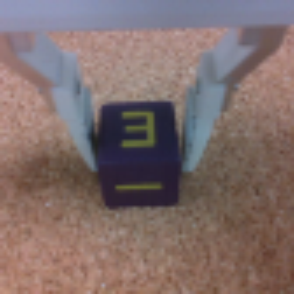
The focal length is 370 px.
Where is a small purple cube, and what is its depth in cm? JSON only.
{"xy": [138, 159], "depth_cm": 14.9}
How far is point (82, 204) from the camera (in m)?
0.177
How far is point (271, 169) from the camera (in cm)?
18.7
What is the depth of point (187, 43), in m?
0.261
